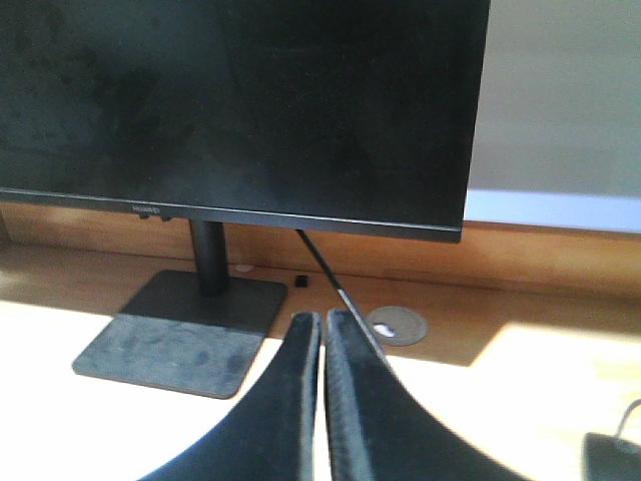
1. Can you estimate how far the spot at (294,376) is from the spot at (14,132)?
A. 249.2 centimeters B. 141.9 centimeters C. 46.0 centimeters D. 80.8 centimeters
C. 46.0 centimeters
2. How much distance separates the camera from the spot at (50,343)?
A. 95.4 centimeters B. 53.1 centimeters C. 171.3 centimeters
B. 53.1 centimeters
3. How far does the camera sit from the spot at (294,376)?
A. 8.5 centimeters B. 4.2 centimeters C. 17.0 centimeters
A. 8.5 centimeters
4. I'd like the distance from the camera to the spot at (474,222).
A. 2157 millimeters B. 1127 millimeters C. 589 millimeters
C. 589 millimeters
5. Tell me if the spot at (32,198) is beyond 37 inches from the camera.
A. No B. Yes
A. No
